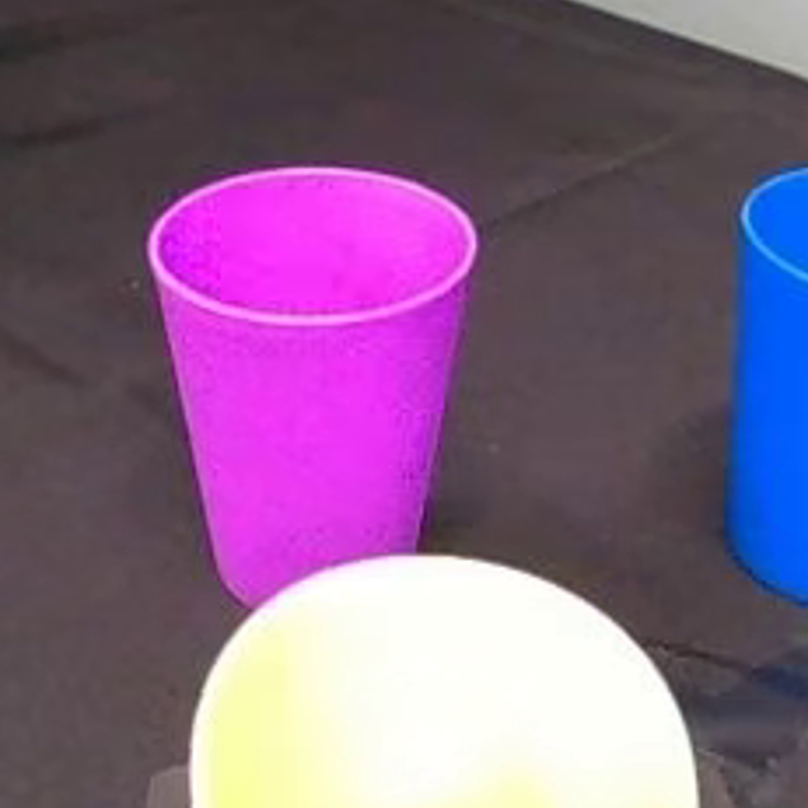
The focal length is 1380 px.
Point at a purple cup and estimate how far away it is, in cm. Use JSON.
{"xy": [313, 285], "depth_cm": 30.6}
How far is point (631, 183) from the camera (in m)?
0.477
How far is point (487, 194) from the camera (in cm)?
47.1
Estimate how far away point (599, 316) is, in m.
0.405
